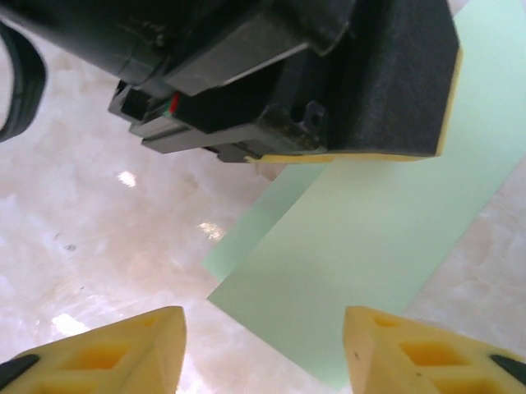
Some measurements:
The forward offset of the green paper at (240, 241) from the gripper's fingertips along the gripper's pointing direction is 7.6 cm.
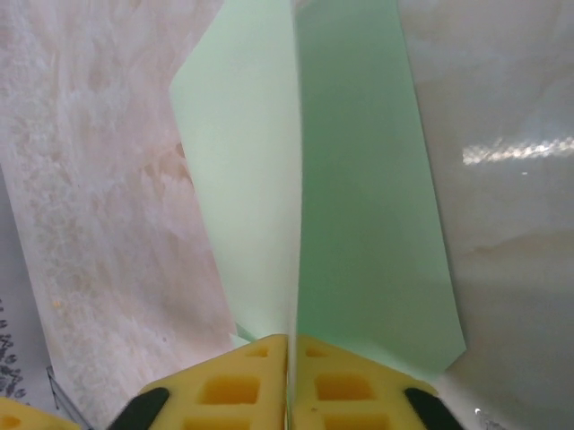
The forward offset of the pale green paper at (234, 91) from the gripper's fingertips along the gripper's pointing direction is 5.9 cm.
